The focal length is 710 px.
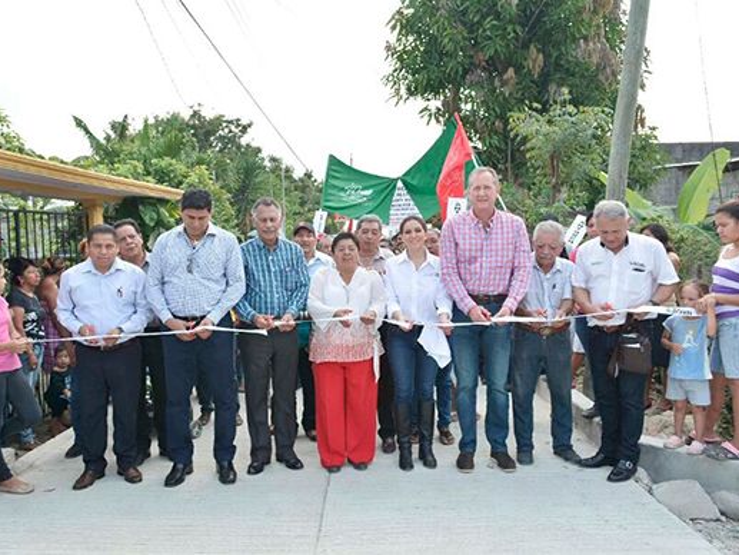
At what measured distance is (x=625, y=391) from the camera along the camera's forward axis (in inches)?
194

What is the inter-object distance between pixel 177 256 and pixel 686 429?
14.1 ft

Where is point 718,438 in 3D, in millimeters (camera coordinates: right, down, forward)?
(2410, 1112, 5010)

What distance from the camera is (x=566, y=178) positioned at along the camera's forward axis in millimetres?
12370

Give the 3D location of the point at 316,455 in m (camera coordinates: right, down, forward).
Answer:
(-0.41, 1.39, 5.58)

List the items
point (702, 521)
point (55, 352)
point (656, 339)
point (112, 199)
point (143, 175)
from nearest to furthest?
point (702, 521) → point (656, 339) → point (55, 352) → point (112, 199) → point (143, 175)

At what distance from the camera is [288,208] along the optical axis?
32.2m

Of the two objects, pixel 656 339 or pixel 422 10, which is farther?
pixel 422 10

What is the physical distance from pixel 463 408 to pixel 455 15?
13063 millimetres

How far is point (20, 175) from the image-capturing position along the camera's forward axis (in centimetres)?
610

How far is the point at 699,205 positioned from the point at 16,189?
8022 millimetres

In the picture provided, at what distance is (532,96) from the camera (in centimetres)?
1633

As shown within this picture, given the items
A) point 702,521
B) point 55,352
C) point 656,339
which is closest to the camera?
point 702,521

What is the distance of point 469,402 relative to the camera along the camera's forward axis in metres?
5.17

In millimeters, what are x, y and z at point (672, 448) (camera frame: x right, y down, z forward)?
(2107, 1189, 5032)

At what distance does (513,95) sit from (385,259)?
11.3 meters

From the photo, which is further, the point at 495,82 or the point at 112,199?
the point at 495,82

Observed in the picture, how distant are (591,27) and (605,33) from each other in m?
1.30

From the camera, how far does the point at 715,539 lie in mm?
4161

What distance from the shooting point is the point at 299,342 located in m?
5.67

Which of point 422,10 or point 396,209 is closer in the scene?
point 396,209

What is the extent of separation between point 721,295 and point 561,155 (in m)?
7.74

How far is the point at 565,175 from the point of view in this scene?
12.3 meters
